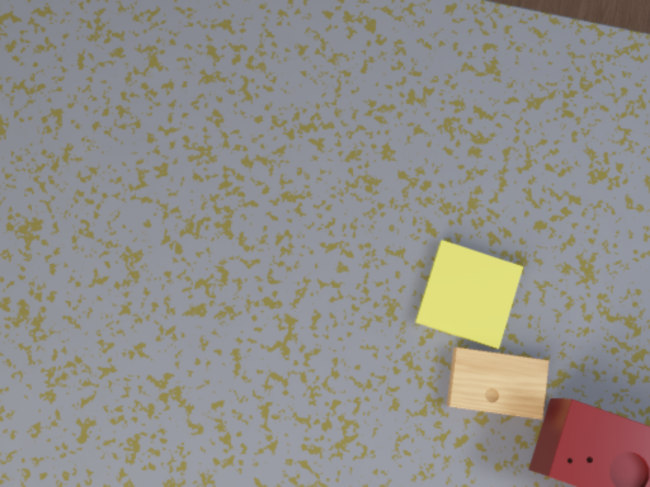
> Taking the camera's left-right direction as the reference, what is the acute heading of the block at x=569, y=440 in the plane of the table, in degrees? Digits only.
19
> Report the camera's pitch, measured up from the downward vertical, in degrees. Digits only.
9
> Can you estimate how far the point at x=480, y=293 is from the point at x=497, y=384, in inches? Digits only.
3
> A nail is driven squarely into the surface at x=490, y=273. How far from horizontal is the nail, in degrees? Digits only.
90
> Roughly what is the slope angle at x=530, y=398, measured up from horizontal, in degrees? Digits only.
0
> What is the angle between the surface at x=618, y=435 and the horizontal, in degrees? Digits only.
0
